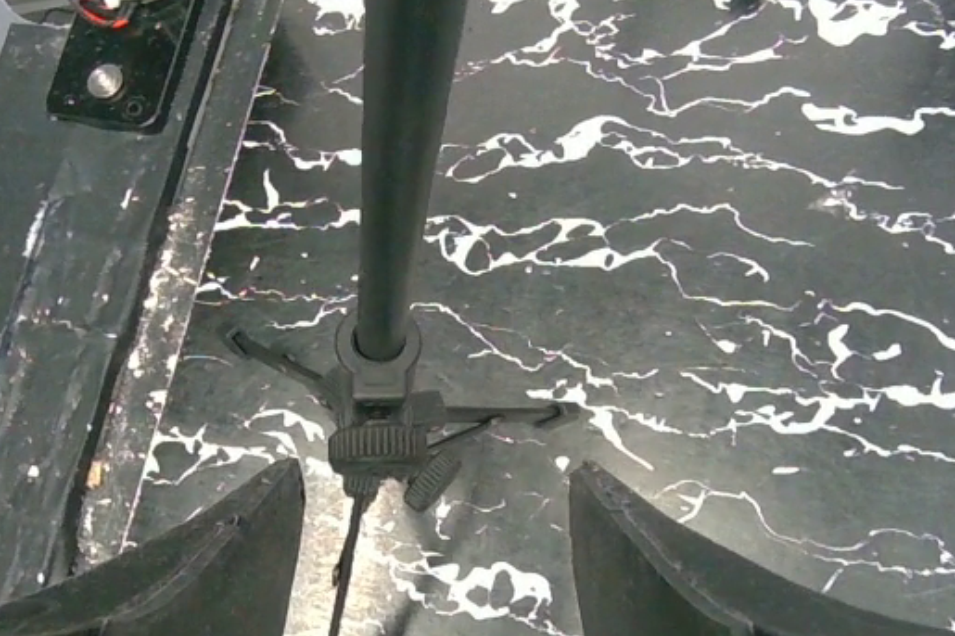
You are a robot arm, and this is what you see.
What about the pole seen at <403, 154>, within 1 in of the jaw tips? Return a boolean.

false

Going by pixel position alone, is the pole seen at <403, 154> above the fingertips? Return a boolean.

true

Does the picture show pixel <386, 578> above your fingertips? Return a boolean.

false

